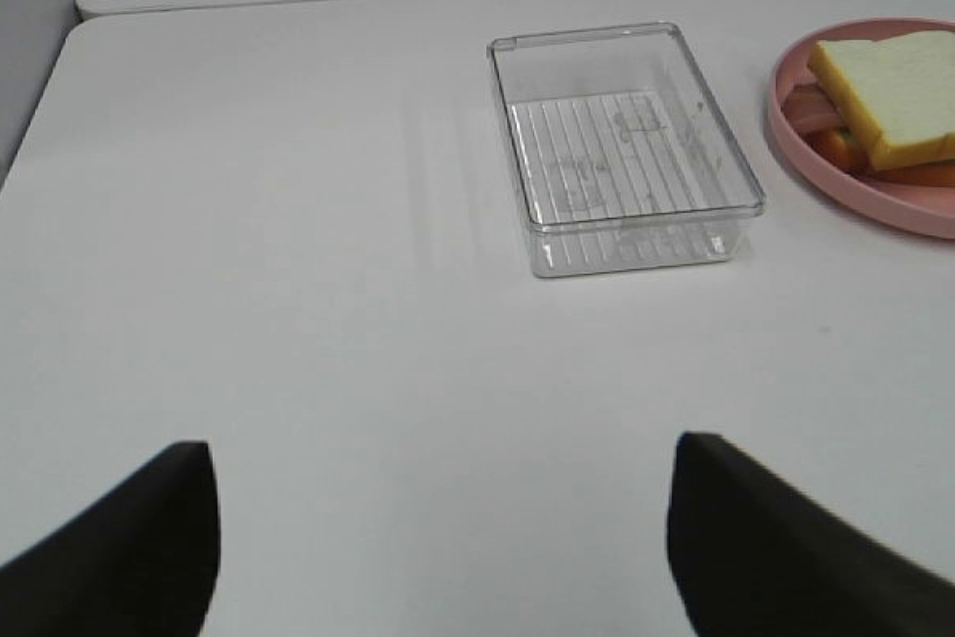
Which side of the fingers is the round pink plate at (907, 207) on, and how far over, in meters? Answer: right by 0.279 m
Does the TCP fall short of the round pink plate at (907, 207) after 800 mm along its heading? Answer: no
